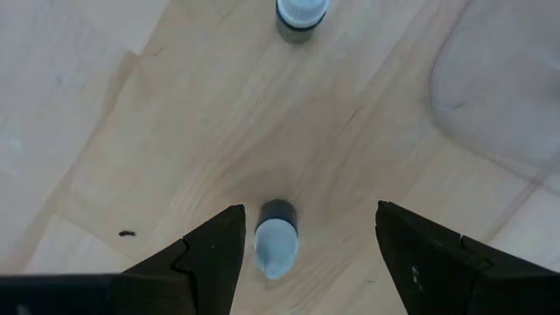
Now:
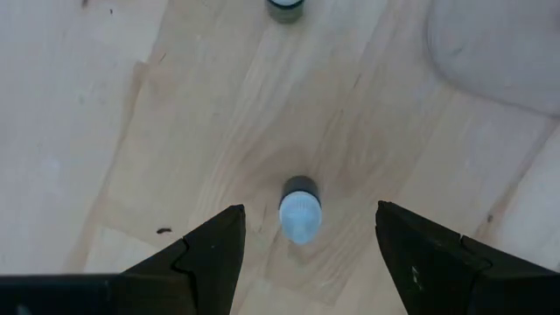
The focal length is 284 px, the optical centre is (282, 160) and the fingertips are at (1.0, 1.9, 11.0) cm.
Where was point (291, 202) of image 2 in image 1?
[267, 229]
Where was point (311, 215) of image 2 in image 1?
[286, 245]
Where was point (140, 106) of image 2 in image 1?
[123, 99]
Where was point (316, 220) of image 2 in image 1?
[291, 251]
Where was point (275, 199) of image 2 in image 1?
[251, 220]
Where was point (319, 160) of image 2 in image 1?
[303, 187]
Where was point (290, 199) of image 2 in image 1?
[268, 225]
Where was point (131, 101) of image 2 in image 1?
[114, 92]
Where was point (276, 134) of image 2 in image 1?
[264, 153]
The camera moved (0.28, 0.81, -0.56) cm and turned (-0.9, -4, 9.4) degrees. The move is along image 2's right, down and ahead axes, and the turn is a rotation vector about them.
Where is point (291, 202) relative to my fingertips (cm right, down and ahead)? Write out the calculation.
In image 1: (267, 229)
Lens distortion: small
Corrected for the turn = (267, 229) rotated by (0.9, 4, -9.4) degrees = (298, 224)
Shift in y = 224 - 202 = 22 px
Pixels from centre = 224 - 160 = 64 px
Depth = (focal length · move down - pixels from centre · move ahead) / shift = (284 · 0.81 - 64 · (-0.56)) / 22 = (230.04 - (-35.84)) / 22 = 265.88 / 22 = 12.1 cm
Right of the camera = (x - centre x) · depth / focal length = (291 - 282) · 12.1 / 284 = 0.4 cm
Down from the camera = (y - centre y) · depth / focal length = (202 - 160) · 12.1 / 284 = 1.8 cm
From the fingertips = (right, down, depth) - fingertips = (0.4, 1.8, 12.1) - (1.0, 1.9, 11.0) = (-0.6, -0.1, 1.1) cm
Between the fingers? maybe
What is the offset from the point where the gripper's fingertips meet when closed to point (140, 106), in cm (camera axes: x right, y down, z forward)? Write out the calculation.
In image 1: (123, 99)
Lens distortion: small
Corrected for the turn = (123, 99) rotated by (0.9, 4, -9.4) degrees = (140, 121)
Shift in y = 121 - 106 = 15 px
Pixels from centre = 121 - 160 = -39 px
Depth = (focal length · move down - pixels from centre · move ahead) / shift = (284 · 0.81 - (-39) · (-0.56)) / 15 = (230.04 - 21.84) / 15 = 208.2 / 15 = 13.9 cm
Right of the camera = (x - centre x) · depth / focal length = (140 - 282) · 13.9 / 284 = -7.0 cm
Down from the camera = (y - centre y) · depth / focal length = (106 - 160) · 13.9 / 284 = -2.6 cm
From the fingertips = (right, down, depth) - fingertips = (-7.0, -2.6, 13.9) - (1.0, 1.9, 11.0) = (-8.0, -4.5, 2.9) cm
Between the fingers? no
